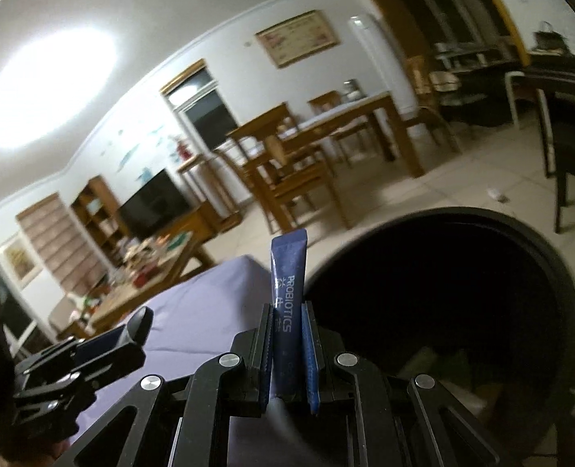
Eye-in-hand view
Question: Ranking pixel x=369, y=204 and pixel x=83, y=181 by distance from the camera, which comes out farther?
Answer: I think pixel x=83, y=181.

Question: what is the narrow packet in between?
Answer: the gripper's two black fingers

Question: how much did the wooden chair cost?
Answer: can't tell from the photo

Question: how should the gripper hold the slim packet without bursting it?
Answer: gently, with a light squeeze

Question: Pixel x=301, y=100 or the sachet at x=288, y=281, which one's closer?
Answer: The closer one is the sachet at x=288, y=281.

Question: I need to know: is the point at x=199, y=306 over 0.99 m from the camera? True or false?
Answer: False

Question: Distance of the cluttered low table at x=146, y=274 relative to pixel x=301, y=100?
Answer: That's roughly 2.88 m.

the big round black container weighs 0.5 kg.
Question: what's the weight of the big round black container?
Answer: 0.5 kg

